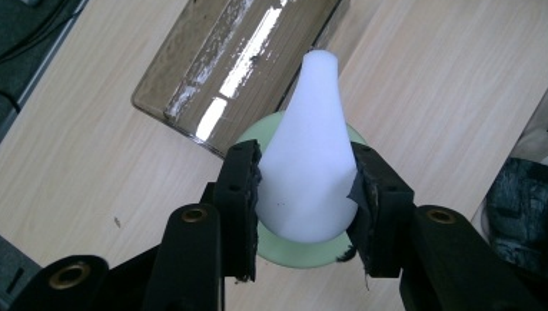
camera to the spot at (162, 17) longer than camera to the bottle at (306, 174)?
yes
